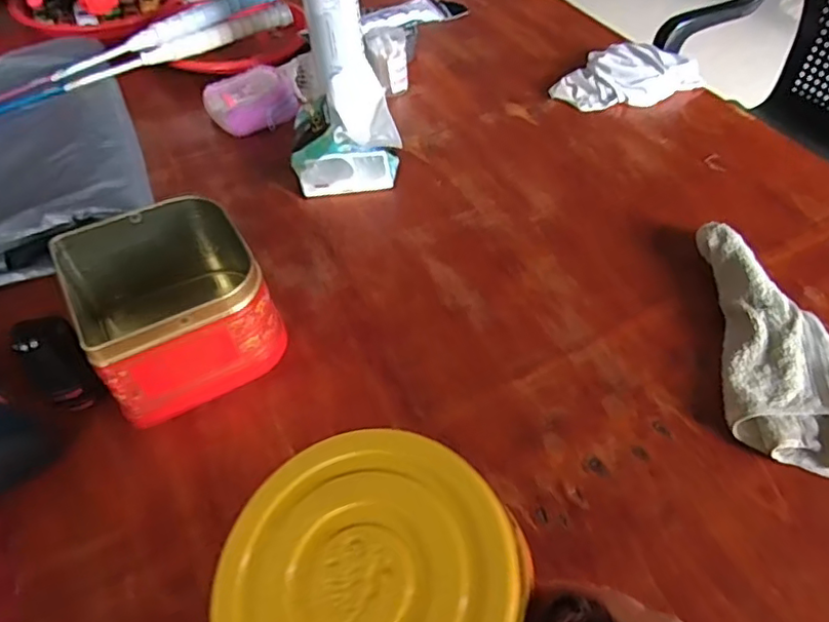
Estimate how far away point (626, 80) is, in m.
0.861
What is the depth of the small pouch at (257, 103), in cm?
79.2
